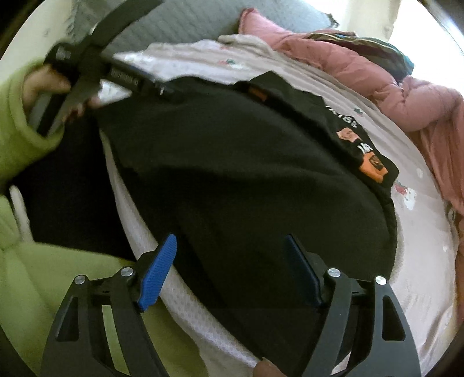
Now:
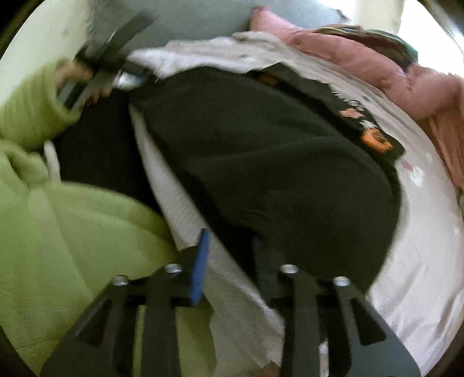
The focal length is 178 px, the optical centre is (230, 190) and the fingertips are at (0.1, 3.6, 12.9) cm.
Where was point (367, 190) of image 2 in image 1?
[365, 236]
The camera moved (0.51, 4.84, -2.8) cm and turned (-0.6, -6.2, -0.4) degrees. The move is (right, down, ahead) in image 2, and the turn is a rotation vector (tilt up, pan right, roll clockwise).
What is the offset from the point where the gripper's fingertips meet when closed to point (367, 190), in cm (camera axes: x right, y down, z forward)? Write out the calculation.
Match in image 1: (365, 236)
Lens distortion: too large to triangulate
Depth ≈ 16.1 cm
Right of the camera ≈ 15.8 cm
Down from the camera ≈ -0.1 cm
From the fingertips = (right, down, depth) − fingertips = (15.8, -0.1, 16.1) − (0.1, 3.6, 12.9) = (15.7, -3.7, 3.2) cm
Between the fingers? no
